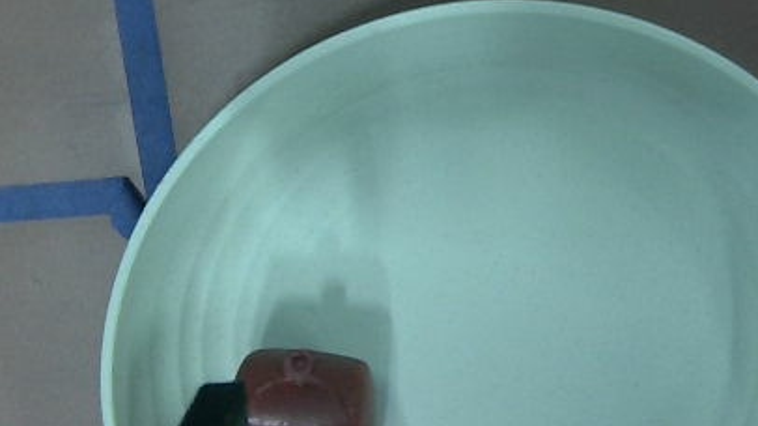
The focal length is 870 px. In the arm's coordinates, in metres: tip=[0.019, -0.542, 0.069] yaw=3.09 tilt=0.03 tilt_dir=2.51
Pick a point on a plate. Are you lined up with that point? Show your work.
Plate: at (575, 236)
Where the gripper would land: (480, 272)
Error right in the picture: about 0.026 m
Error up in the picture: about 0.009 m
Picture right, in the arm's axes = (cos(yaw), sin(yaw)) = (cos(3.09), sin(3.09)) = (-0.999, 0.052)
Picture up, in the arm's axes = (-sin(yaw), cos(yaw)) = (-0.052, -0.999)
Move = error right * picture right + error up * picture up = 0.026 * (-0.999, 0.052) + 0.009 * (-0.052, -0.999) = (-0.026, -0.008) m
Target = tip + move = (0.019, -0.542) + (-0.026, -0.008) = (-0.007, -0.550) m
Distance to move = sqrt((-0.026)^2 + (-0.008)^2) = 0.027 m
Lined up (within 0.02 m)? 0.027 >= 0.02, so no
